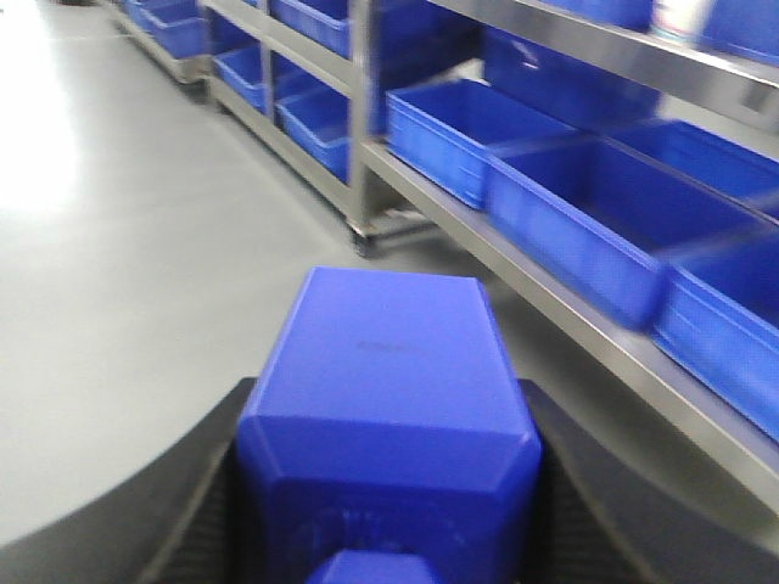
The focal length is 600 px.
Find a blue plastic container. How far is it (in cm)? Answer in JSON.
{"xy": [485, 116], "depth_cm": 175.0}
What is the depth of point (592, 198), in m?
1.522
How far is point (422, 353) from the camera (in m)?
0.122
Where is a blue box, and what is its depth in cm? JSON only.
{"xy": [586, 96], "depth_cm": 149.5}
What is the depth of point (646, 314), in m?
1.074
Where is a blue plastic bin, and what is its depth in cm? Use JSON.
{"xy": [615, 207], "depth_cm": 146.2}
